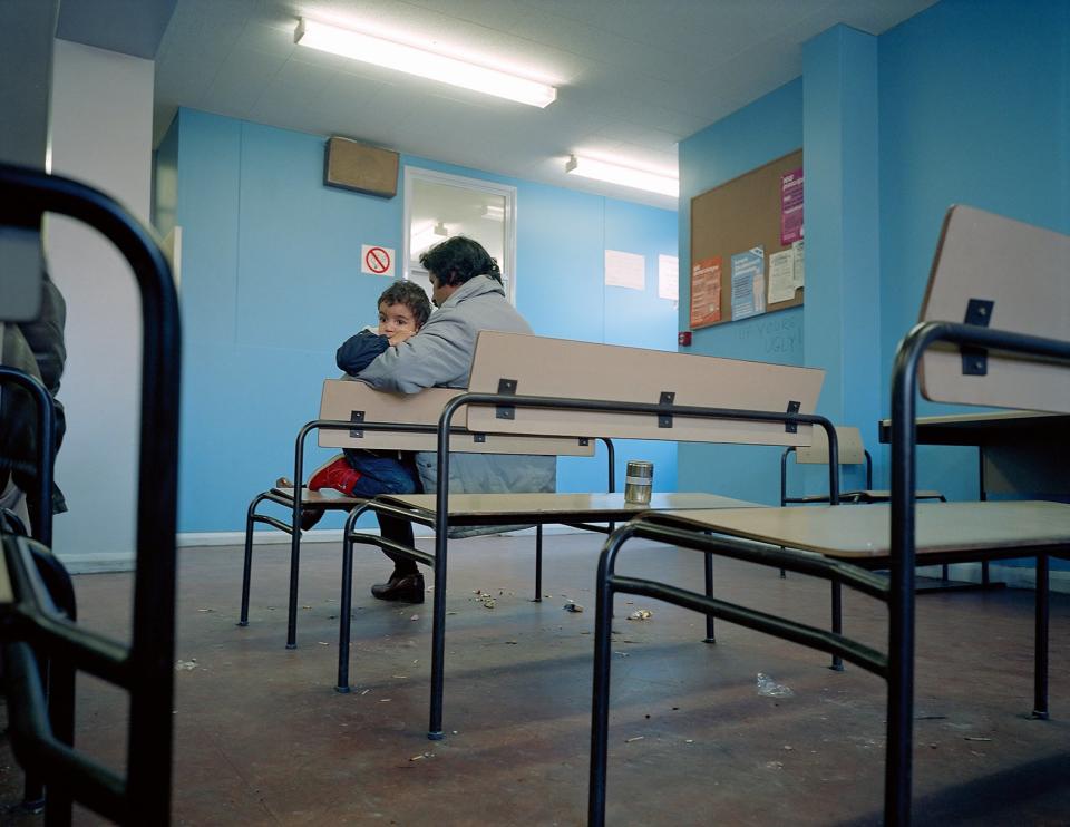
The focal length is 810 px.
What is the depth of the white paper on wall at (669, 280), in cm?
687.9
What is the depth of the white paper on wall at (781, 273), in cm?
464.8
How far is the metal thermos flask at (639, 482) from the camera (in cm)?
184.3
